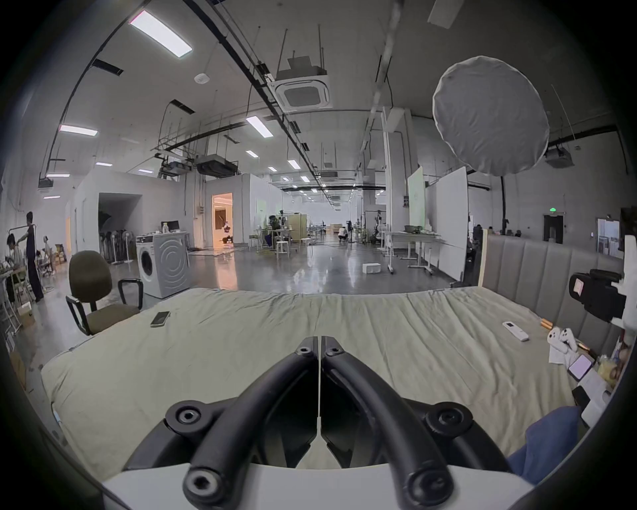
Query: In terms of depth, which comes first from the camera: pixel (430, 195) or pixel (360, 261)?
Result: pixel (430, 195)
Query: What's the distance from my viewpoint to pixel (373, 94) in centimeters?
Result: 393cm
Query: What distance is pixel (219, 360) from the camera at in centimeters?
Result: 46cm
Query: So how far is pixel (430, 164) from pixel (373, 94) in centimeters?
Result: 326cm
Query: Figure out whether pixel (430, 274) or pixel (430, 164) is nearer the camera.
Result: pixel (430, 274)
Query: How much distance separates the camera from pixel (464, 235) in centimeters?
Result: 223cm
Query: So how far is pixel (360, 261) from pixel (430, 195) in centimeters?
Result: 223cm
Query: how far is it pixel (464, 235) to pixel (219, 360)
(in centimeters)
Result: 307cm
